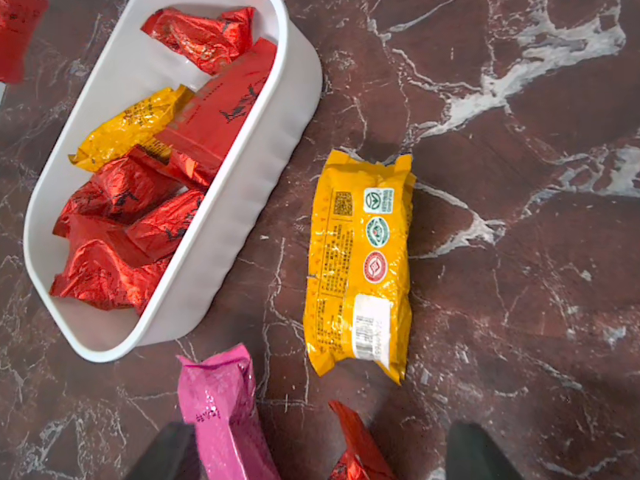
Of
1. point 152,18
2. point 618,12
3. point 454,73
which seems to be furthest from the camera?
point 152,18

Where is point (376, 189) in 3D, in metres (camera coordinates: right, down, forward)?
(0.029, -0.026, 0.259)

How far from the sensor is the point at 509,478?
83mm

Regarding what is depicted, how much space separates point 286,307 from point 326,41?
0.17 meters

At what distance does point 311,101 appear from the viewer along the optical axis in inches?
12.34

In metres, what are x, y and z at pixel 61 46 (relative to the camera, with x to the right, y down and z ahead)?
(-0.279, -0.196, 0.513)

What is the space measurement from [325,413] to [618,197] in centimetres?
19.0

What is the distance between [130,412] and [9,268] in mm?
223

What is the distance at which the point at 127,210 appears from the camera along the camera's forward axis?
0.36 meters

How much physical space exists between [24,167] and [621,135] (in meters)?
0.53

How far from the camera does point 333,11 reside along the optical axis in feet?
1.09

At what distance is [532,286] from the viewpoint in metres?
0.25

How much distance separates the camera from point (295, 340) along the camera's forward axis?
0.32 metres

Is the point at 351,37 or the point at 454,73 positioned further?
the point at 351,37

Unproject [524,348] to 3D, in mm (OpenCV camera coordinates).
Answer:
(99, 47, 252)

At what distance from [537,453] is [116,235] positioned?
26.7 centimetres

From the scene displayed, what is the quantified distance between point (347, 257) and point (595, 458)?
13.8 centimetres

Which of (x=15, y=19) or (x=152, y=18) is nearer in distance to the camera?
(x=15, y=19)

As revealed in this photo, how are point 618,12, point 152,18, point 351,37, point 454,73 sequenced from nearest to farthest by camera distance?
point 618,12 → point 454,73 → point 351,37 → point 152,18

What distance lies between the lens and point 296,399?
315mm

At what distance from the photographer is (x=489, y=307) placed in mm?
262

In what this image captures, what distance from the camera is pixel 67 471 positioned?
0.41 metres
